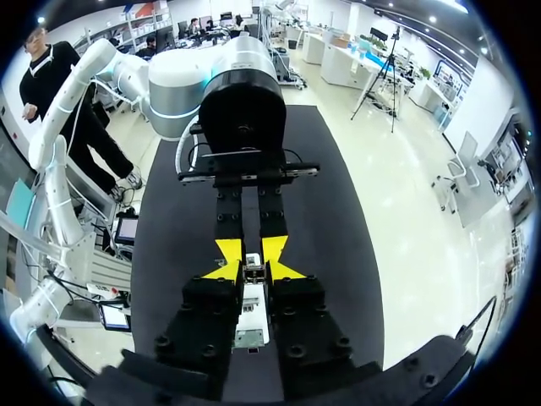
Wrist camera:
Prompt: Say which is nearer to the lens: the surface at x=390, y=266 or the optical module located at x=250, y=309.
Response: It's the optical module located at x=250, y=309.

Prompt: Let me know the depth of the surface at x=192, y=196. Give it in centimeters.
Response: Somewhere near 49.8 centimeters.

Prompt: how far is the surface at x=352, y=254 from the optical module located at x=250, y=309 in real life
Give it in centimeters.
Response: Close to 31.3 centimeters.

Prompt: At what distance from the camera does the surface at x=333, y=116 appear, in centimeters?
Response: 193.7 centimeters from the camera.

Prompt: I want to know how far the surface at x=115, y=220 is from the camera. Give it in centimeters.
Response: 89.4 centimeters.

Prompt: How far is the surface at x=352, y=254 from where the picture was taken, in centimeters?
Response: 40.8 centimeters from the camera.

